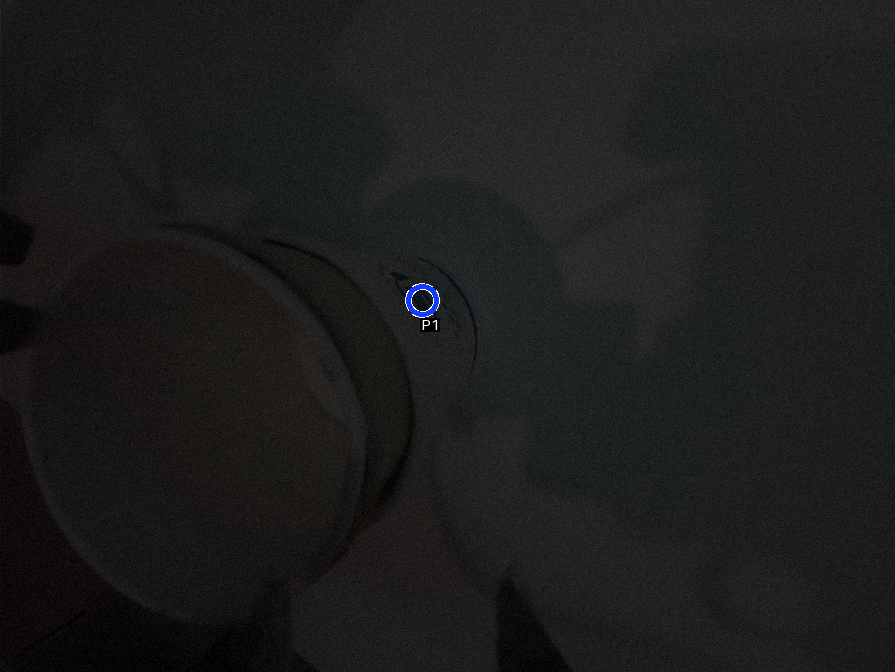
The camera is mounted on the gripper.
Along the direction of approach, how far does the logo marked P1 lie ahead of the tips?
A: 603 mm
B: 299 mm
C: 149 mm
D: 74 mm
D
